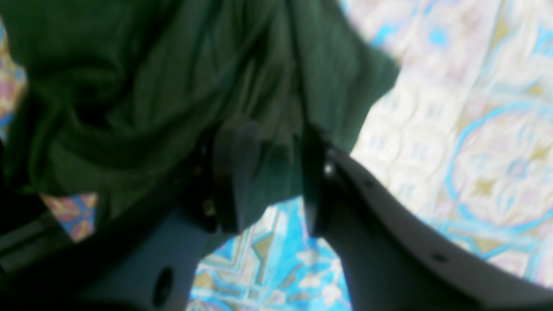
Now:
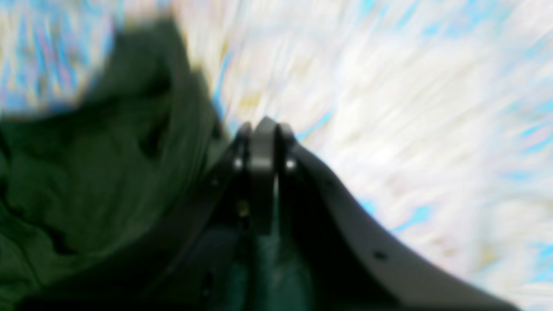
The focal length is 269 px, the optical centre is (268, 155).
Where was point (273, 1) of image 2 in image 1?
out of view
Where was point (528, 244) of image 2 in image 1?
[545, 10]
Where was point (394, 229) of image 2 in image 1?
out of view
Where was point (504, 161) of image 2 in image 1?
out of view
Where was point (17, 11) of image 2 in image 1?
out of view
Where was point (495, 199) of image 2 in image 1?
out of view
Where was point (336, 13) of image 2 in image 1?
out of view
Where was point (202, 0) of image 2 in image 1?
out of view
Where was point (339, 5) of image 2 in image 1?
out of view
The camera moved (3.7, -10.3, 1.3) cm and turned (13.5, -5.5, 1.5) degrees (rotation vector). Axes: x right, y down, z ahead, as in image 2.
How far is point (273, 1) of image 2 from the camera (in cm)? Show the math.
Match in image 1: out of view, so can't triangulate
Depth ≈ 18.5 cm
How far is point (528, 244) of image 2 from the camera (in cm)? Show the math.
Match in image 1: (545, 10)
Lens distortion: too large to triangulate
Depth ≈ 14.4 cm
